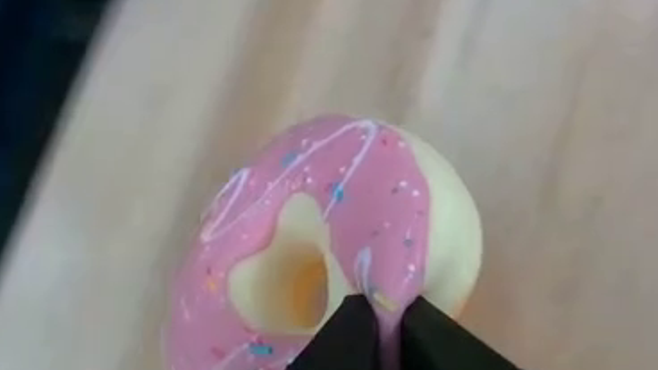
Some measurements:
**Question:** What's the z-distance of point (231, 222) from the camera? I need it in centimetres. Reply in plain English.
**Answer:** Point (231, 222) appears at a camera distance of 13.4 cm.

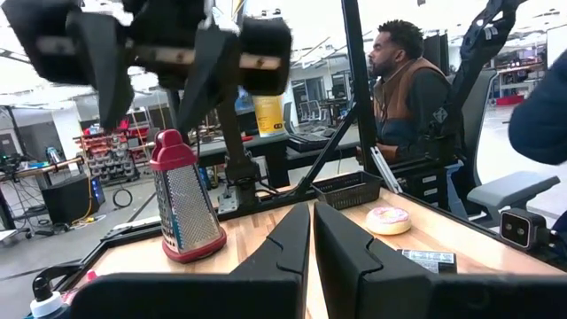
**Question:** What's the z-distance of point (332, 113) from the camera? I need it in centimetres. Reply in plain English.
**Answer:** Point (332, 113) appears at a camera distance of 440.4 cm.

